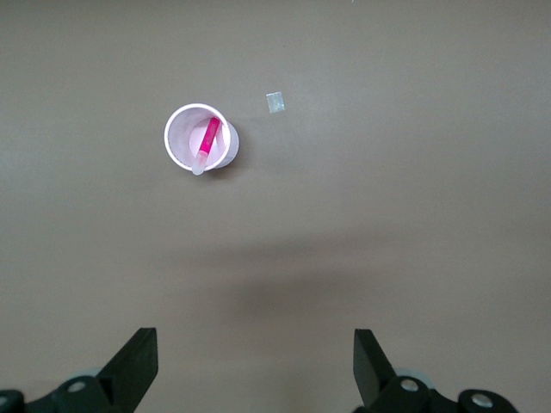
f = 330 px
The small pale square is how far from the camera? approximately 51.9 cm
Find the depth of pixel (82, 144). approximately 53.9 cm
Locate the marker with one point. (207, 140)
